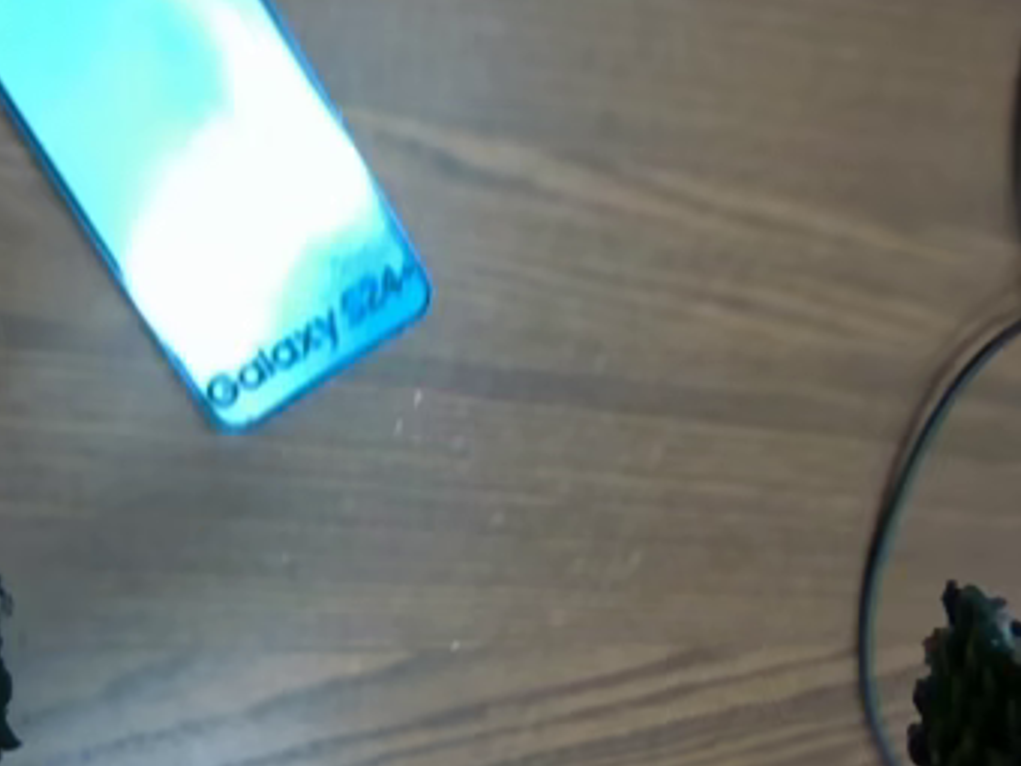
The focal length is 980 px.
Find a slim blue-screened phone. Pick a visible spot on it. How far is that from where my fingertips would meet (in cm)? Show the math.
Where the fingertips would meet: pixel (467, 650), depth ≈ 9.5 cm
Slim blue-screened phone: pixel (178, 118), depth ≈ 26.9 cm
Forward = object depth - fingertip depth = 26.9 - 9.5 = 17.4 cm
Right of the fingertips ≈ -8.1 cm
Down from the fingertips ≈ -8.5 cm
Straight-line distance = √(forward² + right² + down²) = √(17.4² + (-8.1)² + (-8.5)²) = 21.0 cm
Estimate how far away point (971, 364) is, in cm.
39.2
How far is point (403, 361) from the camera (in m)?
0.303
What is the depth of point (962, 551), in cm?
39.5
